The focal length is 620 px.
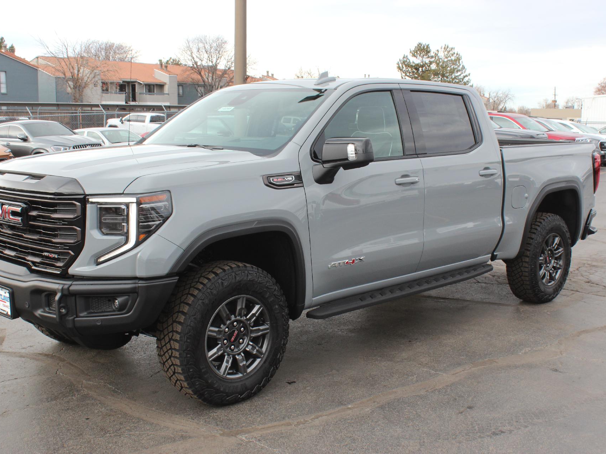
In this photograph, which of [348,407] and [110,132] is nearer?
[348,407]

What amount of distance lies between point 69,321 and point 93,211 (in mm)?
596

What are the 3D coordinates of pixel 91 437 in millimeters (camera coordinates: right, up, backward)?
(-1170, -1163, -3419)

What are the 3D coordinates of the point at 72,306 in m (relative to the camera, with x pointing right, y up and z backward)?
(-1.22, -0.42, -3.29)

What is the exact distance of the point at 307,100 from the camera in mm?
4434

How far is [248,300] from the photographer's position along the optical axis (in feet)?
12.6

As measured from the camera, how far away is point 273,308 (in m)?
3.89

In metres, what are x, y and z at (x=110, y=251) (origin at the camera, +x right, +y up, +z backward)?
(-1.03, -0.13, -3.31)

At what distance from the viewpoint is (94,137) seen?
68.8ft

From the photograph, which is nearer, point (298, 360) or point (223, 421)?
point (223, 421)

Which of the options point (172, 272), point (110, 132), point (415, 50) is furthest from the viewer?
point (415, 50)

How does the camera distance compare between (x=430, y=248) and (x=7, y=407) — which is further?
(x=430, y=248)

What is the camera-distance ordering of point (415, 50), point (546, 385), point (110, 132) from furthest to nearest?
point (415, 50) → point (110, 132) → point (546, 385)

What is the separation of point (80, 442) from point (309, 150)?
2.20 meters

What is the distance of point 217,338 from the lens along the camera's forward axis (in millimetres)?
3714

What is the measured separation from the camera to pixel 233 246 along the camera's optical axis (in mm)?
4077

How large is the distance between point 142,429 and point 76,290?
0.90m

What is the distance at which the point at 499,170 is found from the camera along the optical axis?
5350 millimetres

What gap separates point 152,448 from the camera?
3306mm

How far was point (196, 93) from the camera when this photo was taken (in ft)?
258

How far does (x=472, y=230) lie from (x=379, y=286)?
3.53 feet

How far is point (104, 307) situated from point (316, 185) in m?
1.53

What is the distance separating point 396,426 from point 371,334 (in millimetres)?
1697
